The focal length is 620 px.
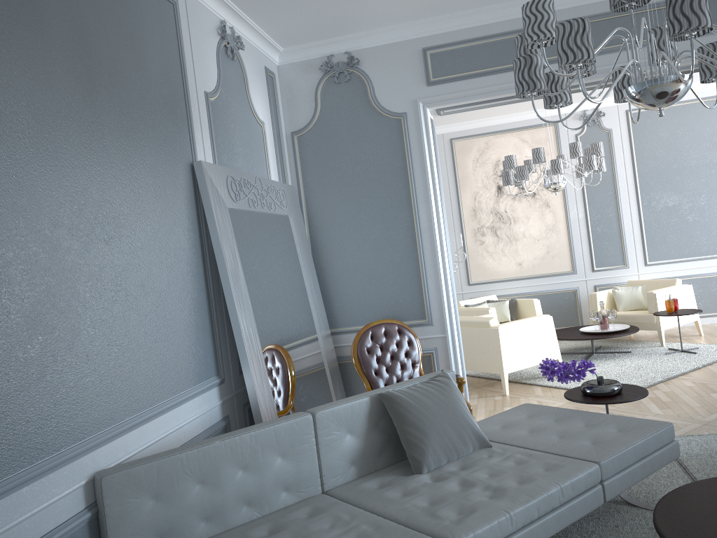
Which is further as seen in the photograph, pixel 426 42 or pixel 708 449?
pixel 426 42

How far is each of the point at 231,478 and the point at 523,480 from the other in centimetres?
105

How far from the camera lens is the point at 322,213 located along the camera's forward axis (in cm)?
432

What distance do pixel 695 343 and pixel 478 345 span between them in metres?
2.43

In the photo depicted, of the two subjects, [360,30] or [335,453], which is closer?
[335,453]

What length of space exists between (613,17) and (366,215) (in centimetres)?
199

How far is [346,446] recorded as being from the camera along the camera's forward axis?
249cm

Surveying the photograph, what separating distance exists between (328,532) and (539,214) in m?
6.12

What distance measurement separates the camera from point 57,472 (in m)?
1.83

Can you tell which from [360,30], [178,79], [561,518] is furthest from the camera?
[360,30]

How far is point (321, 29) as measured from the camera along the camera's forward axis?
158 inches

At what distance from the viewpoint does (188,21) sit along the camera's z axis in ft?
10.0

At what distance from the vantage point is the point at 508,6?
3978 millimetres

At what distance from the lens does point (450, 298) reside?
4.16 meters

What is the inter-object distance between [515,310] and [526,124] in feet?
7.47

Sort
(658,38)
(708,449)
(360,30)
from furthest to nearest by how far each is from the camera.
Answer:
(360,30) → (708,449) → (658,38)

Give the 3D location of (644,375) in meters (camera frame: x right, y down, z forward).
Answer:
(2.33, 0.96, 5.06)

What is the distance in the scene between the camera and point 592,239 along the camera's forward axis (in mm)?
7391

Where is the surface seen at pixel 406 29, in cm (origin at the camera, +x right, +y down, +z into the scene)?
(32, -152, 414)

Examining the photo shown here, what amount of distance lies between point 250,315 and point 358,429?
0.83m

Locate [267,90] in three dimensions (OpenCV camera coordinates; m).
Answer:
(-0.60, -1.11, 4.08)

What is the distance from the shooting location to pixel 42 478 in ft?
5.80
